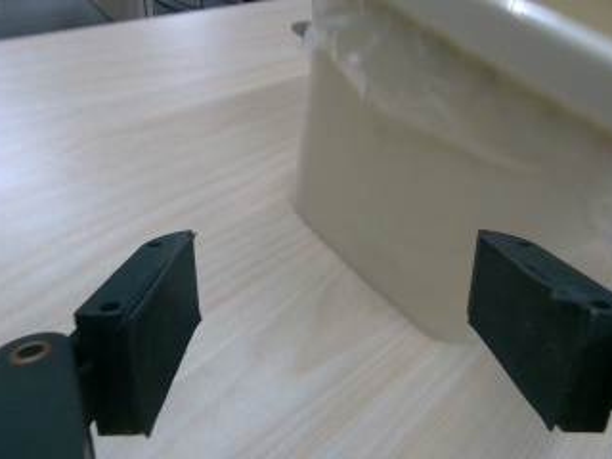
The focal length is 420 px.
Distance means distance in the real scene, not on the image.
Question: Pixel (226, 81) from pixel (503, 140), distance? No need to be exact. Tell me briefly.
Answer: roughly 11 in

Question: Pixel (261, 350) from pixel (65, 138), distance? No need to be exact. Tell me briefly.
Answer: roughly 8 in

Question: Pixel (410, 310) from pixel (43, 46), distance? No need to be exact. Tell me briefly.
Answer: roughly 14 in

Question: what depth is pixel (207, 203) at
No need to be exact. Tell me briefly.
Answer: Estimated at 10 in.

Question: What's the depth to pixel (410, 310)? No need to be exact. Tell me briefly.
Answer: The depth is 9 in.

Question: What distance separates pixel (503, 140) from the camera? No need to be exact. Tell me briefly.
Answer: Maybe 5 in.

